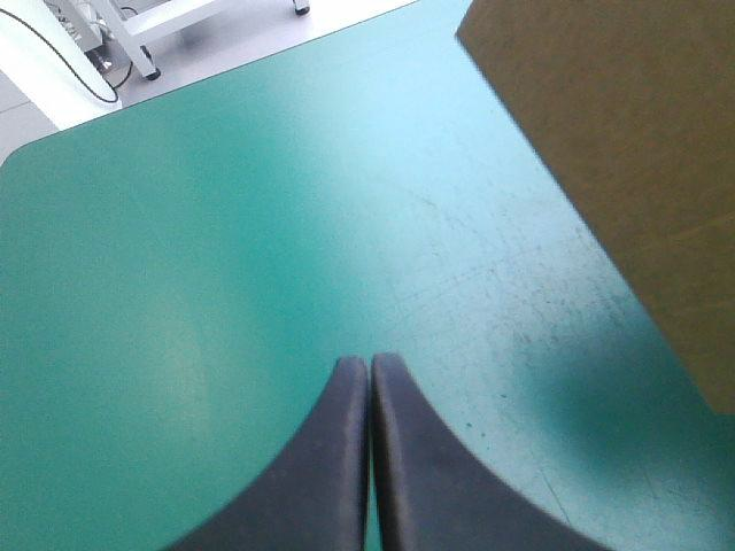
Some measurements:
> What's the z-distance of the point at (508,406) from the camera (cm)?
Depth: 37.4 cm.
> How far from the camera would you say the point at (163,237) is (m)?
I'd estimate 0.512 m.
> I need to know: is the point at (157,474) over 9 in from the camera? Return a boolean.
true
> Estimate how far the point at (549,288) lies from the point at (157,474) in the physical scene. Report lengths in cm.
Best guess: 30.5 cm.
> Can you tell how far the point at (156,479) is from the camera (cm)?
It's roughly 39.8 cm from the lens.
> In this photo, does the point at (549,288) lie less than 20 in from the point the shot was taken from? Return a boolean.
true
